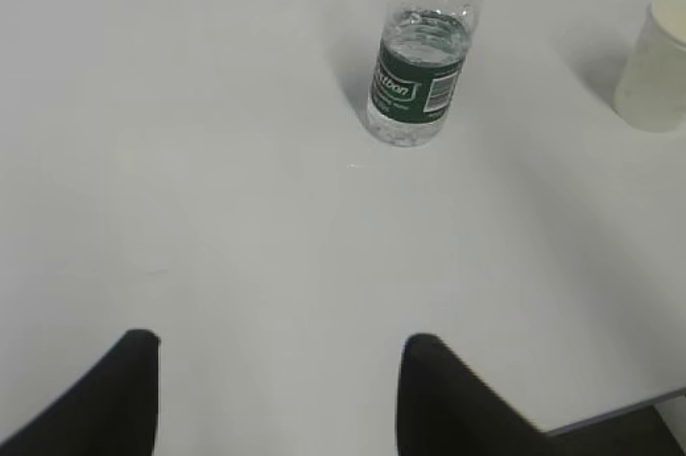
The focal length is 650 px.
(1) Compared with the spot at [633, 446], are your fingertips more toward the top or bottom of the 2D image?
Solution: Top.
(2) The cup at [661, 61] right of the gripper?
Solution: Yes.
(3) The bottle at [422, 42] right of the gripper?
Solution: Yes.
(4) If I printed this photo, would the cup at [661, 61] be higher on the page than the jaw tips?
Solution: Yes.
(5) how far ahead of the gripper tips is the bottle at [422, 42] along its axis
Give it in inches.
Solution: Roughly 12.3 in.
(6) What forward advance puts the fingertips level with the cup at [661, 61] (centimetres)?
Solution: Roughly 35.2 cm.
